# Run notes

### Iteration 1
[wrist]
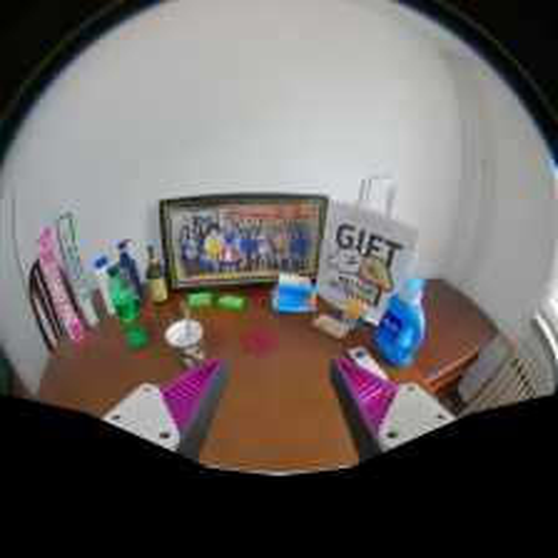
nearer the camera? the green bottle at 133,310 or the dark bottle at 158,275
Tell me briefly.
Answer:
Closer: the green bottle

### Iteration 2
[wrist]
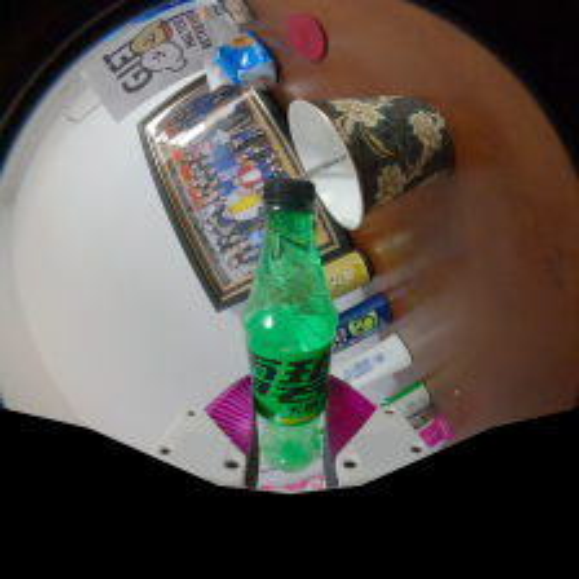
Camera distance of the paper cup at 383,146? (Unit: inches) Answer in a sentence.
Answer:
Its depth is about 3.5in.
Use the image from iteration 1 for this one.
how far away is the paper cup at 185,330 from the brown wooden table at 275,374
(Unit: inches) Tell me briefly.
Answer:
~10.0in
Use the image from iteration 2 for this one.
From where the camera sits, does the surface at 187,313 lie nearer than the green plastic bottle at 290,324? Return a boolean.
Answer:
false
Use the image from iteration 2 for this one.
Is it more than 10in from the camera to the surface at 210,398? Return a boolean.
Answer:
true
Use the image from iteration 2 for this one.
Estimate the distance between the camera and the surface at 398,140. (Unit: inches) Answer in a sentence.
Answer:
The surface at 398,140 sits about 3.5in away.
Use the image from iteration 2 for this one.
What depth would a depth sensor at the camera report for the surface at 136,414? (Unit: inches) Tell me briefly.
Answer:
Around 27.5in.
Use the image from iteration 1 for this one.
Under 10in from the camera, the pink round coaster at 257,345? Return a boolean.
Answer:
false
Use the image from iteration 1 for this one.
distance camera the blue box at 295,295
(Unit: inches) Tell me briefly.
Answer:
Close to 27.7in.
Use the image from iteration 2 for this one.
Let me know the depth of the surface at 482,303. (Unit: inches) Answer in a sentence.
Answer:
I'd say 5.6in.
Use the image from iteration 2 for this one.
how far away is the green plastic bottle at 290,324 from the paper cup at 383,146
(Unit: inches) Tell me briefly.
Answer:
Somewhere around 3.8in.
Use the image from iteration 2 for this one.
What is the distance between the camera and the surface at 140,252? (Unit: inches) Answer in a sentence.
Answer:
That's 21.6in.
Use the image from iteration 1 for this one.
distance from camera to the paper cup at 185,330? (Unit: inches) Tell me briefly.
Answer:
20.2in or so.
